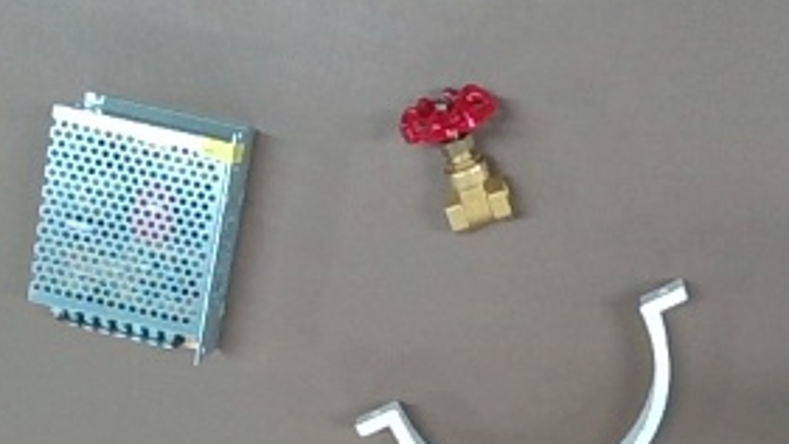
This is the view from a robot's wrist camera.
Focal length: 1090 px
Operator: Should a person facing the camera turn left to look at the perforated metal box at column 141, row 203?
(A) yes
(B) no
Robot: B
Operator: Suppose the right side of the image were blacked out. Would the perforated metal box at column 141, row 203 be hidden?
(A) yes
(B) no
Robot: B
